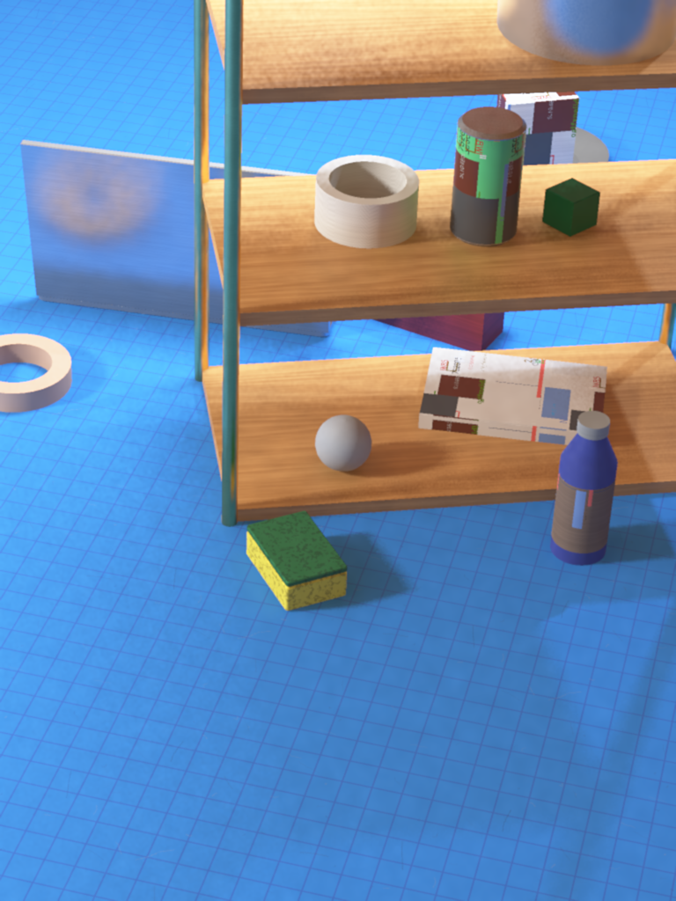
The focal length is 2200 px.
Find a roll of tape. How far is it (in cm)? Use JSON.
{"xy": [366, 201], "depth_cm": 210.2}
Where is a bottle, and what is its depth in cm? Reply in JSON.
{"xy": [584, 493], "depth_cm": 207.3}
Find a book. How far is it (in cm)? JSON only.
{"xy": [509, 395], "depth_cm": 230.0}
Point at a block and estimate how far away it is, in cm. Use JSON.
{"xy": [570, 207], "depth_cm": 214.0}
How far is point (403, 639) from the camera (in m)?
2.024
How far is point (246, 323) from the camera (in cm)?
202.8
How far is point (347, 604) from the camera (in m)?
2.061
